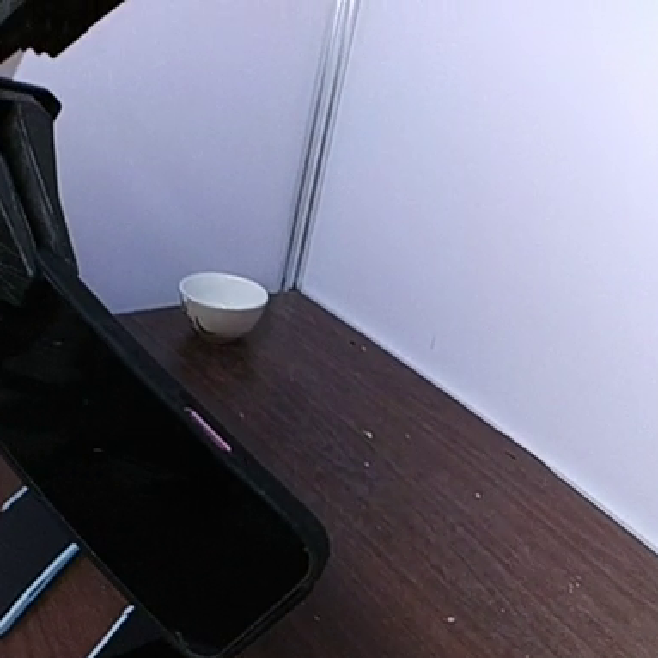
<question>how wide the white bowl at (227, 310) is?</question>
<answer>Roughly 10.2 cm.</answer>
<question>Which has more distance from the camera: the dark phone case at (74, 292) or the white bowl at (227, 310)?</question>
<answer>The white bowl.</answer>
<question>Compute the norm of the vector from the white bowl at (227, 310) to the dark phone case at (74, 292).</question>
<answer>Roughly 54.0 cm.</answer>
